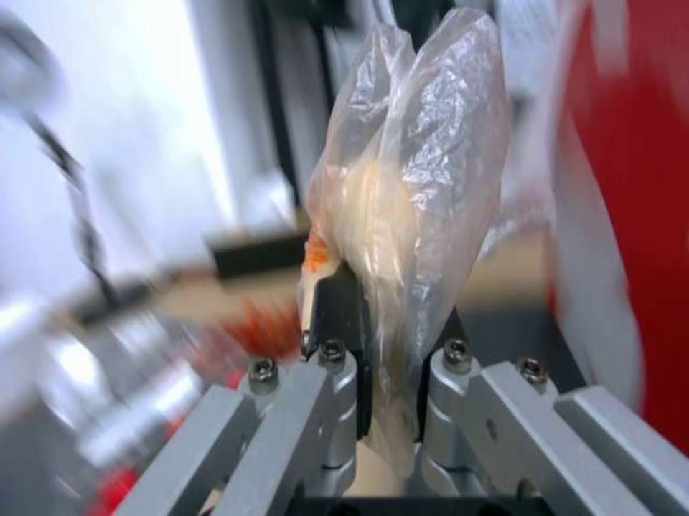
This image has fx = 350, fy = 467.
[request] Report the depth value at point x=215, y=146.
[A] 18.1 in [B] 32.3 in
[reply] [B]
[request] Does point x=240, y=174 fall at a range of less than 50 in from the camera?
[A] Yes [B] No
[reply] [A]
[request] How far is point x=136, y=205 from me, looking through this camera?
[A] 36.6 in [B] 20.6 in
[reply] [A]
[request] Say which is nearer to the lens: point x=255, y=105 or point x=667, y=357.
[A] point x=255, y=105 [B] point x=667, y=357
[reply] [B]
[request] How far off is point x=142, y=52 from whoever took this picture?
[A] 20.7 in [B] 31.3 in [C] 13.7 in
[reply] [B]
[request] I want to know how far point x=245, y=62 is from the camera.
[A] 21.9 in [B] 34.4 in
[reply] [B]
